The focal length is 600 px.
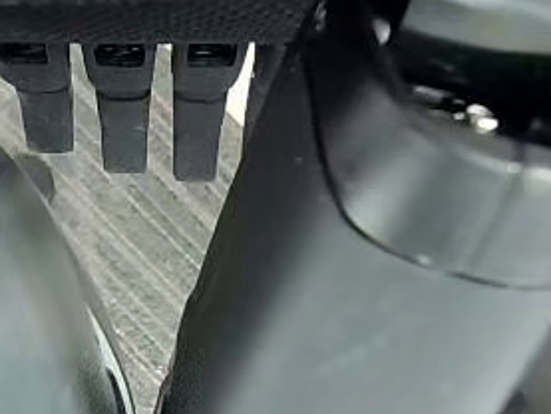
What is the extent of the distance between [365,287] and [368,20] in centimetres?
2.7

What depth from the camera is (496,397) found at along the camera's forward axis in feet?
0.252

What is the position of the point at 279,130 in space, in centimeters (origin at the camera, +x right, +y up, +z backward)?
(0.0, 0.9, -6.8)

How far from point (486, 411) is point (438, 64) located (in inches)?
1.58

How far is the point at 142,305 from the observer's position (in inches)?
24.68

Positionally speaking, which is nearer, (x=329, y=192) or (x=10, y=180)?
(x=329, y=192)

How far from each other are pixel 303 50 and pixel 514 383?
1.76 inches

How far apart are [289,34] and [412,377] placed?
0.163ft

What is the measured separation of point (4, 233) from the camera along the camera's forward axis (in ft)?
0.277

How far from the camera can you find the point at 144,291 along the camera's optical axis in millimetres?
628

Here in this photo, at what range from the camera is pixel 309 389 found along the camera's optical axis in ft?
0.241

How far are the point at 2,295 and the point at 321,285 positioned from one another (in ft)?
0.142

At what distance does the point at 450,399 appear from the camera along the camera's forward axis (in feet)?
0.240

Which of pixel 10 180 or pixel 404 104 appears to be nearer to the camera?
pixel 404 104

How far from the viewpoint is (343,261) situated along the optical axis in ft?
0.210

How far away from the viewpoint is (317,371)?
72 mm

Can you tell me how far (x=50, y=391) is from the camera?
0.081 meters

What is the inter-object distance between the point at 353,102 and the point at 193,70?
0.212 ft

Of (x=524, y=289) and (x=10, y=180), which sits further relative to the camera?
(x=10, y=180)

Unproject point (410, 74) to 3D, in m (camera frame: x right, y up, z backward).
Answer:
(0.014, 0.014, -0.066)

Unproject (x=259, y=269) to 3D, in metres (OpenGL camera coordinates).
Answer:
(-0.002, -0.007, -0.071)
